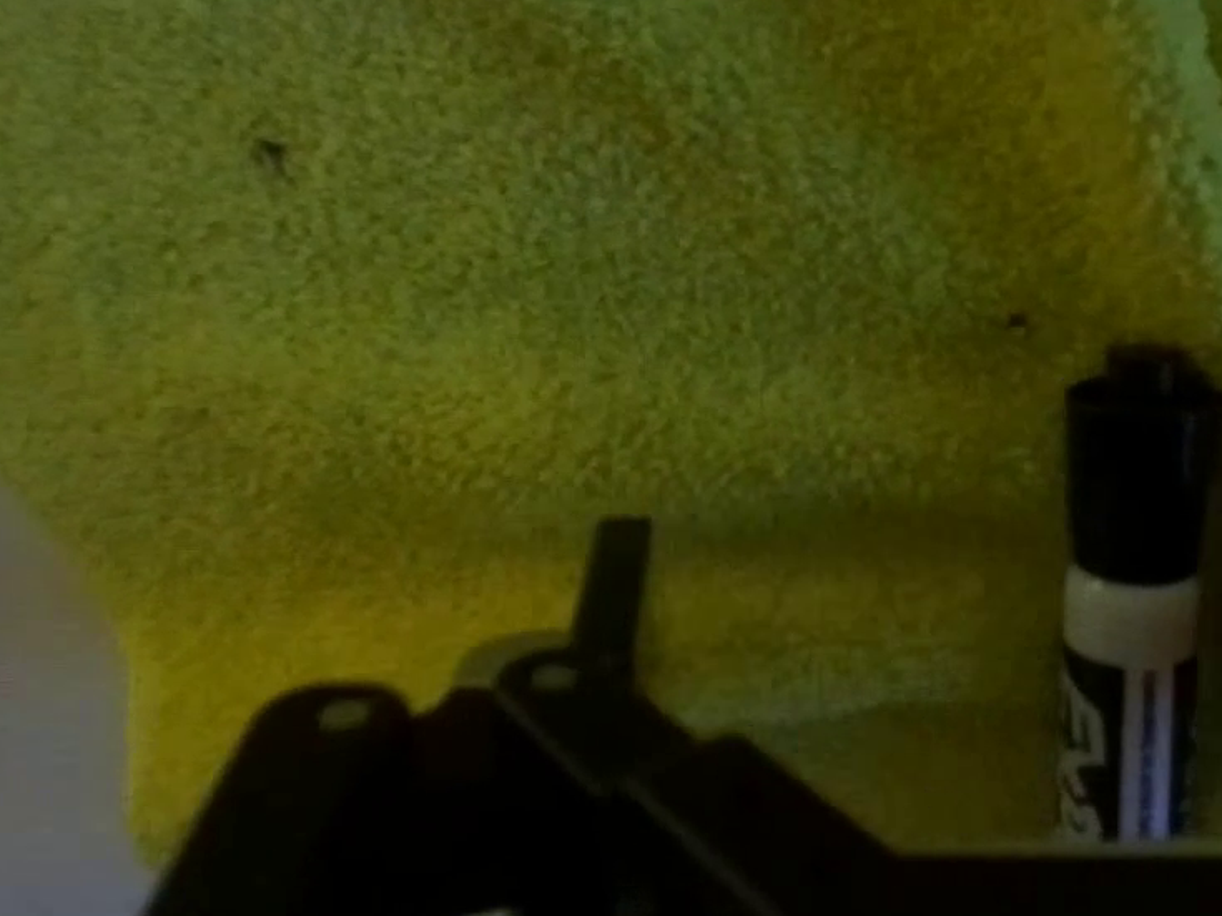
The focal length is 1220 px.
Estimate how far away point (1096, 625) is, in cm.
15.9
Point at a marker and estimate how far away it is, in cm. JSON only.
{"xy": [1143, 413], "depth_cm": 15.1}
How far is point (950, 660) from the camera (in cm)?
17.7
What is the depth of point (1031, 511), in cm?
17.2
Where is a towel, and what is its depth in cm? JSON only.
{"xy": [448, 175], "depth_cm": 17.6}
